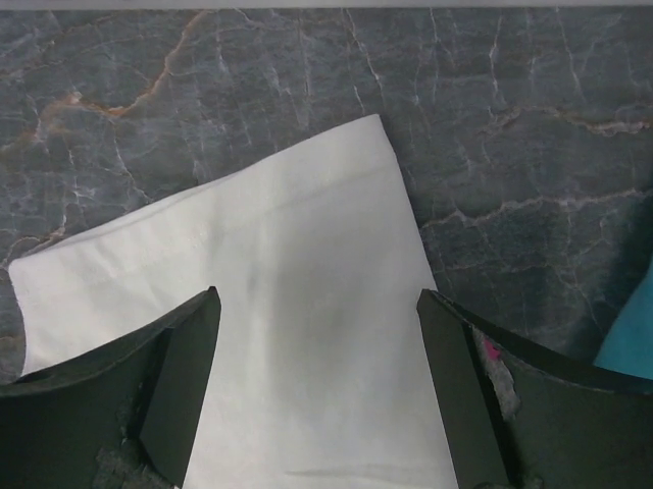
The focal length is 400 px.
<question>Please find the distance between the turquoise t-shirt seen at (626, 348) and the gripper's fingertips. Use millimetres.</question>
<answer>~100 millimetres.</answer>
